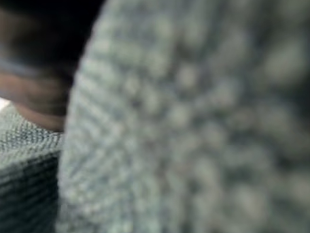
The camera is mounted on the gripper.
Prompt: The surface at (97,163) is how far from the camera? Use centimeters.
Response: 4.9 centimeters

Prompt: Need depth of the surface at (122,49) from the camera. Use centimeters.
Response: 5.8 centimeters

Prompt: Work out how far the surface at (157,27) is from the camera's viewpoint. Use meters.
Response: 0.052 meters

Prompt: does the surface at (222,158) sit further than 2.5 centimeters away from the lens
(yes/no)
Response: yes

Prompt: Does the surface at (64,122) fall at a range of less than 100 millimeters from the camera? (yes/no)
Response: yes

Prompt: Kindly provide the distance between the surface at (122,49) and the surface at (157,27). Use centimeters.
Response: 1.1 centimeters

